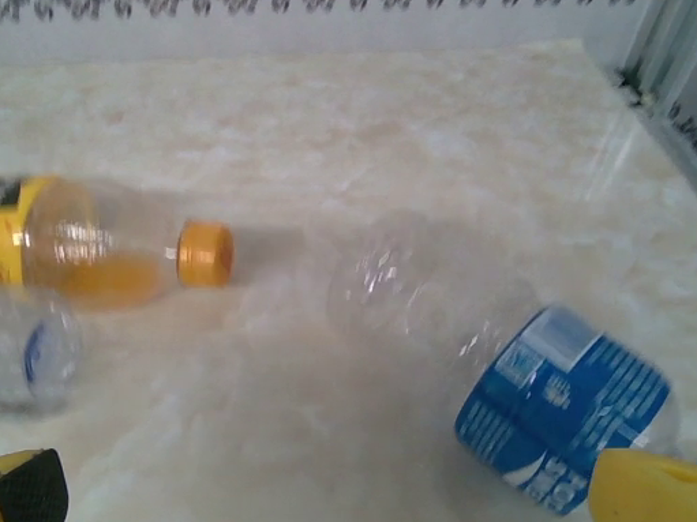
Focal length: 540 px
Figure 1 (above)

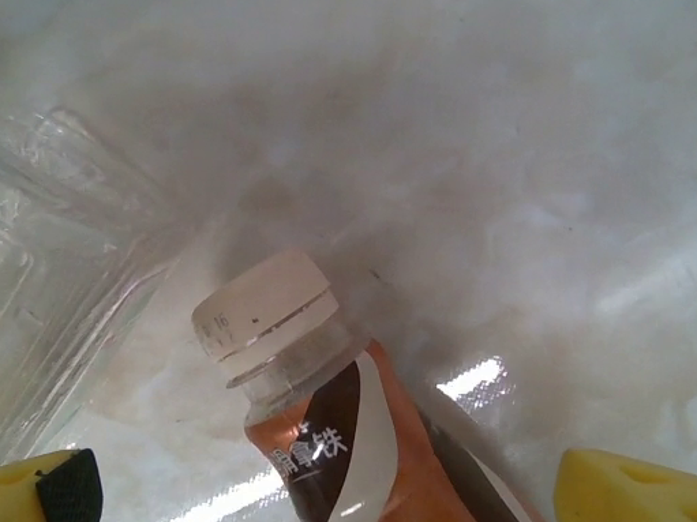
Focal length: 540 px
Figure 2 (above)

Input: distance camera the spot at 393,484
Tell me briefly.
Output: About 108 mm from the camera.
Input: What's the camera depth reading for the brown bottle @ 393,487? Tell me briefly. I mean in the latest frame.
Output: Around 108 mm.
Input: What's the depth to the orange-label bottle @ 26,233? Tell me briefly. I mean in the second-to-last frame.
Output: Looks like 218 mm.
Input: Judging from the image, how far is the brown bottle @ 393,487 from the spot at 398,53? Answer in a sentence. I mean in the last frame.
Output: I'd say 102 mm.
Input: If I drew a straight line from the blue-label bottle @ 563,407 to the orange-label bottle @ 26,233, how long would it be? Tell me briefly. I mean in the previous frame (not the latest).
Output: roughly 216 mm
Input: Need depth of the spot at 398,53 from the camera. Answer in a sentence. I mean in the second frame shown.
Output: It's 136 mm away.
